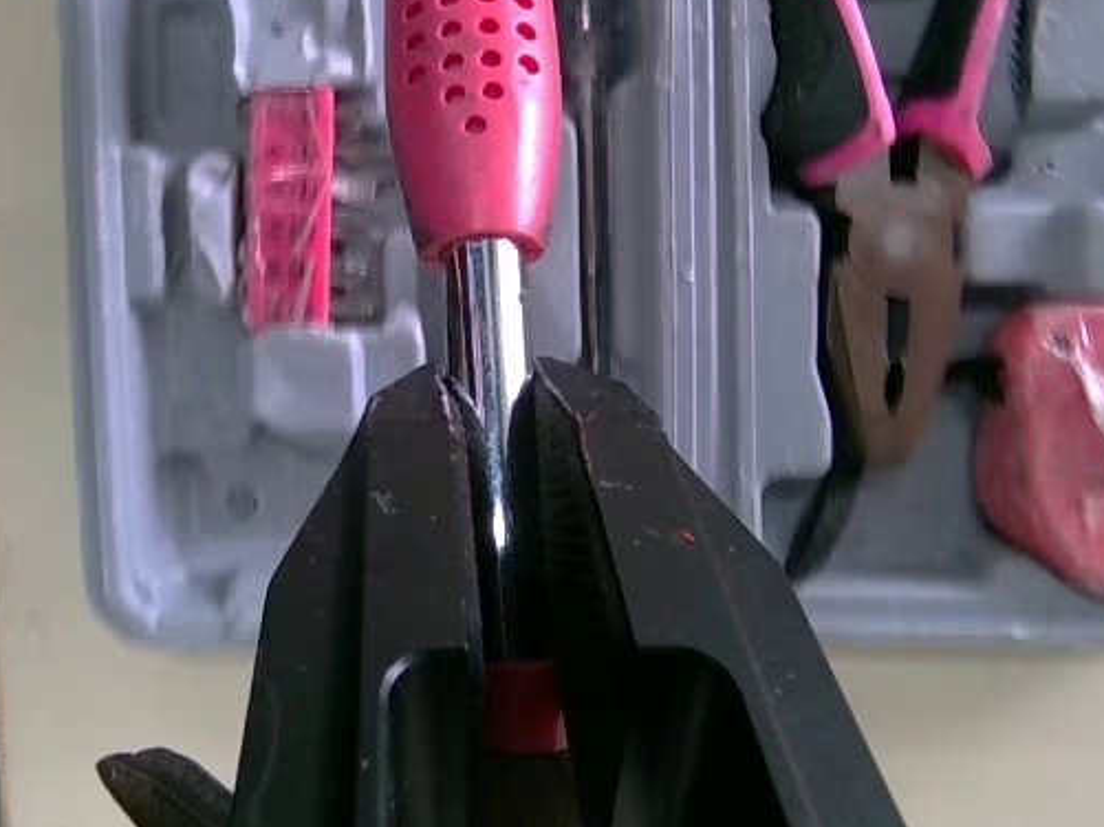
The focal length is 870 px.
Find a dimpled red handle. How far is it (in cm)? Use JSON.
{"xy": [472, 47], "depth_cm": 10.0}
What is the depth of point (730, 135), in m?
0.16
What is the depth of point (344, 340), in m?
0.17
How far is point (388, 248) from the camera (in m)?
0.17
